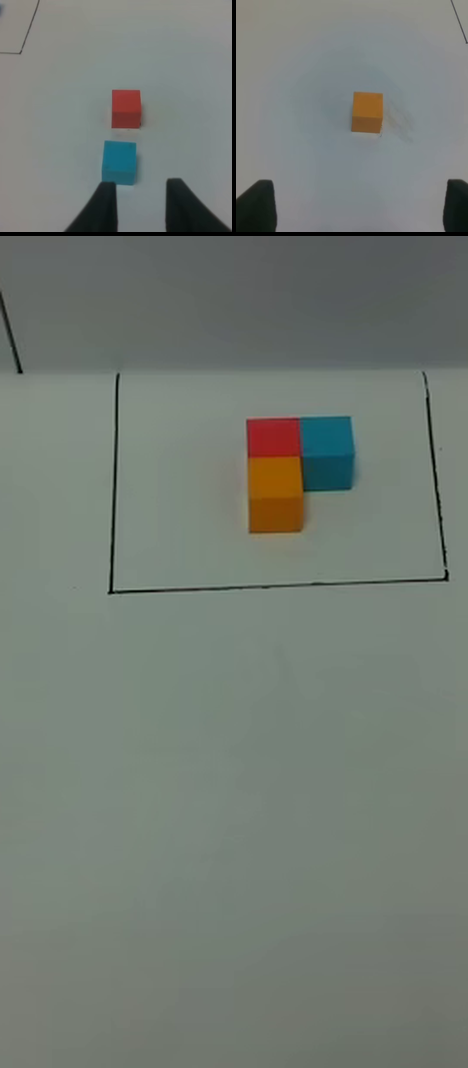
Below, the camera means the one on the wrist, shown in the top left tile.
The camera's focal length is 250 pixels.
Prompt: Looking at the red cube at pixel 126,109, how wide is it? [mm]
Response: 42 mm

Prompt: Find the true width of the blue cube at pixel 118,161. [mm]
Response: 44 mm

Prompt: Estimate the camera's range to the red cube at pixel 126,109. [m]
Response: 0.358 m

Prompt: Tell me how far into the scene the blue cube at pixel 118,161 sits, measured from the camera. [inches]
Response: 12.5 in

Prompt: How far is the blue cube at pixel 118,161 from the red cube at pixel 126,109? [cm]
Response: 8.0 cm

